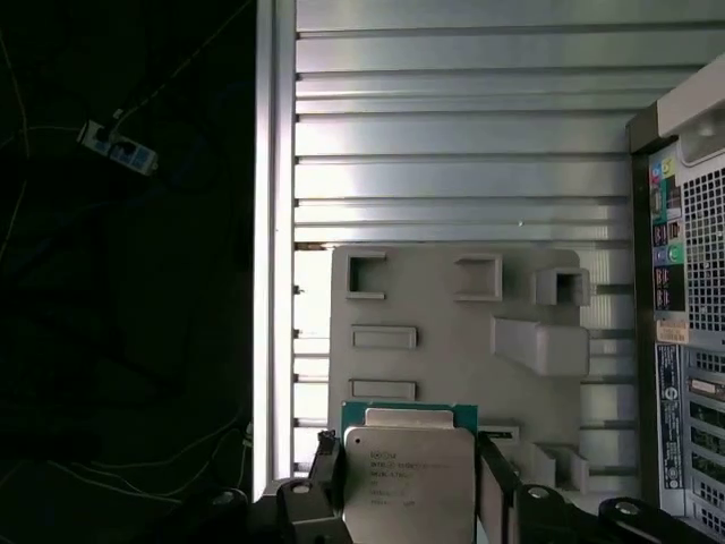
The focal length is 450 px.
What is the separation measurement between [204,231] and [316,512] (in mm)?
1237

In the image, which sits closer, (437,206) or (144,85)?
(437,206)

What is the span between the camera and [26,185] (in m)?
1.273

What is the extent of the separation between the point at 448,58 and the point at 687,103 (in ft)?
0.642

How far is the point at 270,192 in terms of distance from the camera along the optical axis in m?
0.414

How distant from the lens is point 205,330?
1236mm

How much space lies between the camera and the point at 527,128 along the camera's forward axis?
404 millimetres

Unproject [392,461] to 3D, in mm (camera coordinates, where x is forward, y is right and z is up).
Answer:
(143, 10, -58)

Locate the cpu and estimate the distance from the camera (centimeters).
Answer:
(409,465), 14.2 centimeters

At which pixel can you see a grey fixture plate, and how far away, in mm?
[453, 351], 392 mm

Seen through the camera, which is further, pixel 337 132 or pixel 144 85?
pixel 144 85

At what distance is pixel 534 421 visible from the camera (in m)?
0.387

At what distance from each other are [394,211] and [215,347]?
3.162 feet

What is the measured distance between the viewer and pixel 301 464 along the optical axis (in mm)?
403

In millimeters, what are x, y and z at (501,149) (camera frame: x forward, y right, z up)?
(404, 127, 119)

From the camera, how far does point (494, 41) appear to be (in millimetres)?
408

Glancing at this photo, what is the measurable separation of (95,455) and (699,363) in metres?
1.413

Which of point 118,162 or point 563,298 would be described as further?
point 118,162

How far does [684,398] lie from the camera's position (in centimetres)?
36.6
